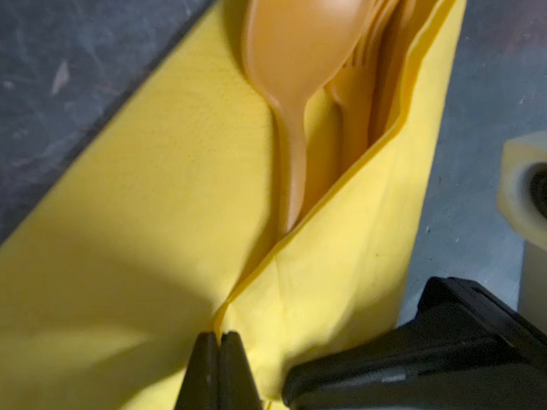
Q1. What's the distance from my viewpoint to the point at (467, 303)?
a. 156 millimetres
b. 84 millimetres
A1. a

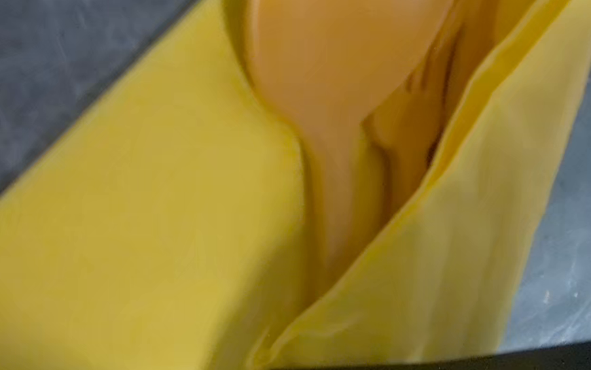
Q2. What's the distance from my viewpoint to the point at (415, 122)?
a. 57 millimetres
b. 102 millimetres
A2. b

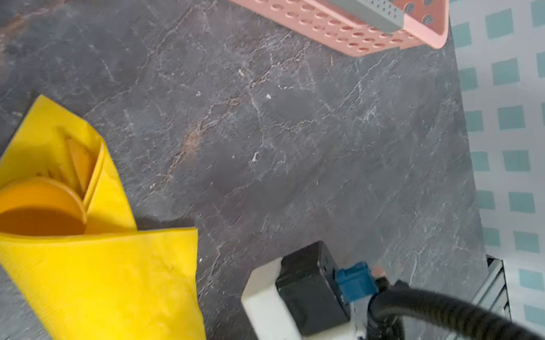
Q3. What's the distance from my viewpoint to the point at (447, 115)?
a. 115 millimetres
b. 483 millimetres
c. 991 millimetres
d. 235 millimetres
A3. b

